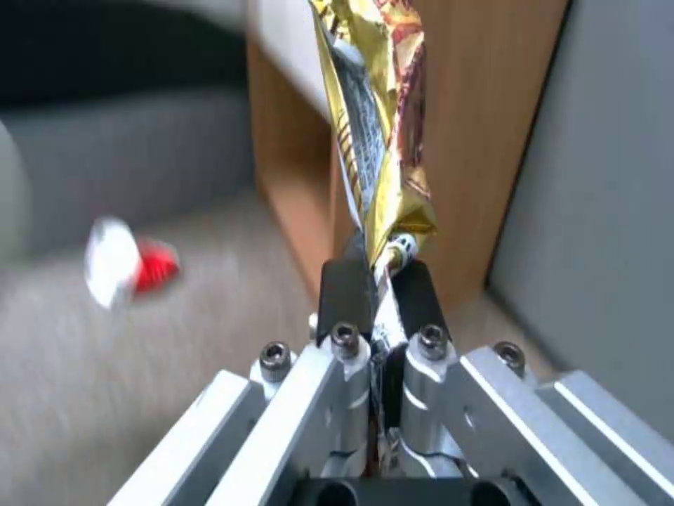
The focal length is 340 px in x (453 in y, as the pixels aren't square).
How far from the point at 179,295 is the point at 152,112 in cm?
25.9

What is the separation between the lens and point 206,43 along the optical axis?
2.087 ft

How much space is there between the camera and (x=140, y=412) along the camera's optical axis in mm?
476

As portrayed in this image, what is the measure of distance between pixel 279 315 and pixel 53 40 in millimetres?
485

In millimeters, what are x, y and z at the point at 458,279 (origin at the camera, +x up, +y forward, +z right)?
(-38, 595, 211)

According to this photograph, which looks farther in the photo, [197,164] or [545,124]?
[197,164]

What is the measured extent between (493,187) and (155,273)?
590 millimetres

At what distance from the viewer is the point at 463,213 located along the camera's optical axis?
519 mm

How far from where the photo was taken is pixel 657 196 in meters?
0.392

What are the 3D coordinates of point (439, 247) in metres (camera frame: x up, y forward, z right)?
(0.004, 0.539, 0.160)

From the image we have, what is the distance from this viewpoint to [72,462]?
42.1cm

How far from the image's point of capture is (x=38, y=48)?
0.532 m

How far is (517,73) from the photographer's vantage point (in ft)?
1.429

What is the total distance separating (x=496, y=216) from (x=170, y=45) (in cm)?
61.3

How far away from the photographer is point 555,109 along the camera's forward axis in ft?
1.581

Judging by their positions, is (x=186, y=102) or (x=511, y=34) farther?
(x=186, y=102)

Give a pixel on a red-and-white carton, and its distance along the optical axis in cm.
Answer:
[126, 261], 59.6 cm

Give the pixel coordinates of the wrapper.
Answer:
(379,133)

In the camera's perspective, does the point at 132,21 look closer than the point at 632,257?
No
